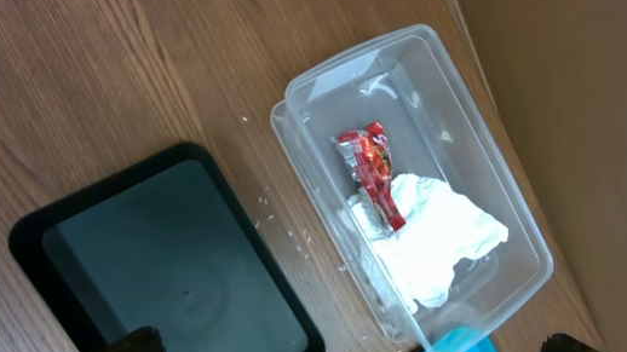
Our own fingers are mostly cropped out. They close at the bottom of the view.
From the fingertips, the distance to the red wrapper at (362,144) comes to 15.2 in.
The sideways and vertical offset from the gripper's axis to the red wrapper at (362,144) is 0.3 in right and 2.4 in down.
